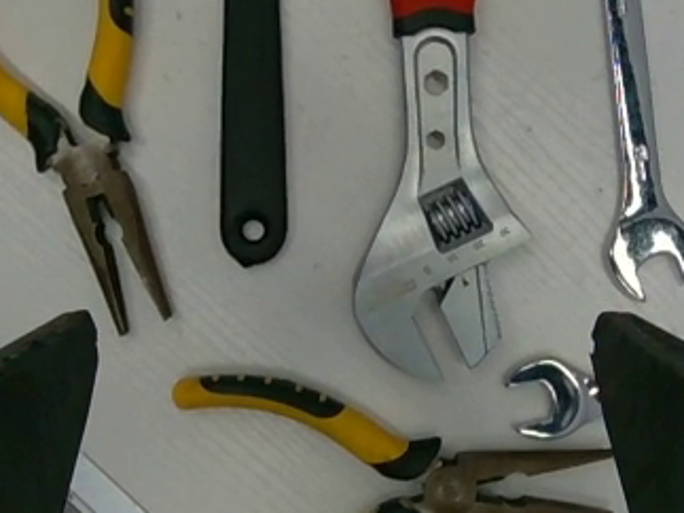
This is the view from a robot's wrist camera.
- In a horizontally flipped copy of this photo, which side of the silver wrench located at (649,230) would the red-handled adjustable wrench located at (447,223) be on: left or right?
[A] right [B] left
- A
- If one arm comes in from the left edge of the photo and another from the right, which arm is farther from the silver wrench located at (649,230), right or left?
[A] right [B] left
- B
